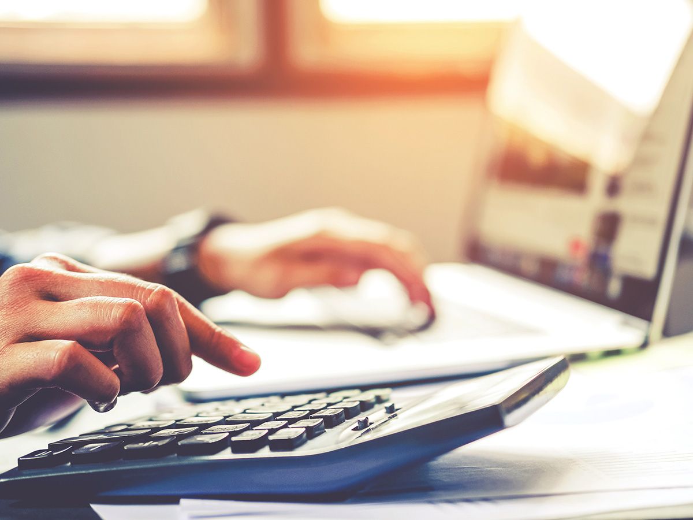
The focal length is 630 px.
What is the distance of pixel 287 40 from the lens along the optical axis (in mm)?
1289

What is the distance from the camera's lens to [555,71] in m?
0.79

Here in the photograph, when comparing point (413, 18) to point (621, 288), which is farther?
point (413, 18)

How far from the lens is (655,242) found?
1.74 feet

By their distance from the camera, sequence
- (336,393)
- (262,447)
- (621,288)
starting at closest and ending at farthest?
1. (262,447)
2. (336,393)
3. (621,288)

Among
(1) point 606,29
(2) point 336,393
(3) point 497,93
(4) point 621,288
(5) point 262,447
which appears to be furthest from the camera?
(3) point 497,93

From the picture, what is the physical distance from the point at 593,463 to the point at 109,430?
0.27m

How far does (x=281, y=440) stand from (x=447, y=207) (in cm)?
111

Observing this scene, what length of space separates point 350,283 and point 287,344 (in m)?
0.23

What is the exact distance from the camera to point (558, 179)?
75 cm

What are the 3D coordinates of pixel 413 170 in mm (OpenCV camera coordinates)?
(143, -193, 1346)

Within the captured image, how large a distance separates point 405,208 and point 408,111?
206 mm

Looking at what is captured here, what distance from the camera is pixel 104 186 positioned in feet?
4.16

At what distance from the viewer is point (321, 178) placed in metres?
1.32

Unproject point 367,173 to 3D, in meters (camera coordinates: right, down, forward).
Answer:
(0.04, -0.18, 1.33)

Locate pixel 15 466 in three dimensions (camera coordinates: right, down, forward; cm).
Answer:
(-19, 12, 36)

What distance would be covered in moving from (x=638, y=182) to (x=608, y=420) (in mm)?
279

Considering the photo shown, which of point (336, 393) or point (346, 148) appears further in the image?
point (346, 148)

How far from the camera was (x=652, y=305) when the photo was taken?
20.7 inches

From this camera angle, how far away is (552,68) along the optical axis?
803 mm

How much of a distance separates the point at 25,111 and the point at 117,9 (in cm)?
30

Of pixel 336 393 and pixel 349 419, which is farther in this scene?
pixel 336 393

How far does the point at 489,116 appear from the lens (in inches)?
39.2
